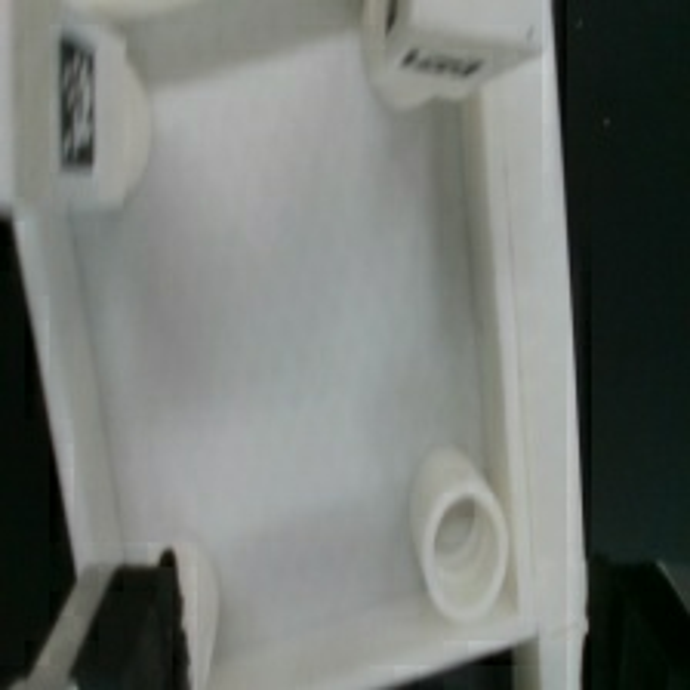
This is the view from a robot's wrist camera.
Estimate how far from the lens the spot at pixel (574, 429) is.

I'd estimate 184 millimeters.

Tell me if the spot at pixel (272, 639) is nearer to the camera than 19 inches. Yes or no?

Yes.

